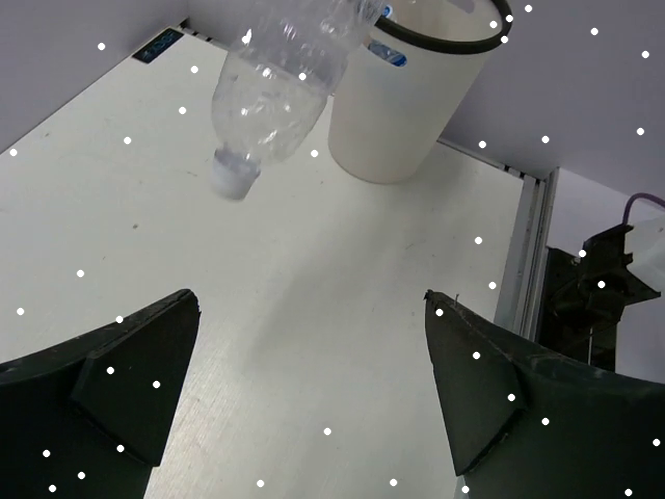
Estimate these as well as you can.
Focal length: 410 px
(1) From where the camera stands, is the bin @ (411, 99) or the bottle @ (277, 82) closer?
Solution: bottle
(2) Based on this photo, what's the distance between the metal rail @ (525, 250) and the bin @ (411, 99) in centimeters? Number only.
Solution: 31
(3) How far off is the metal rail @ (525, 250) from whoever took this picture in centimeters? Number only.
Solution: 63
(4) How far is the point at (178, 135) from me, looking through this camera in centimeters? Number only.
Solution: 62
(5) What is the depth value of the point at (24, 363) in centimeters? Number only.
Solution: 8
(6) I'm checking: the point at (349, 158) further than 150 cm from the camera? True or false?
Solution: false
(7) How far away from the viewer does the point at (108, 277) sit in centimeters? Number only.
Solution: 49
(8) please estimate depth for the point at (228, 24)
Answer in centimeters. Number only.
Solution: 77
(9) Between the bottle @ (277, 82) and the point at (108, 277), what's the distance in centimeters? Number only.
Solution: 37
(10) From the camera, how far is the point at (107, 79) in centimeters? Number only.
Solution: 65
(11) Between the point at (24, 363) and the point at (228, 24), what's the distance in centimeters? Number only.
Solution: 83
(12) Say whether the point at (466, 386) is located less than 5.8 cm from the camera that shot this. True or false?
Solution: false
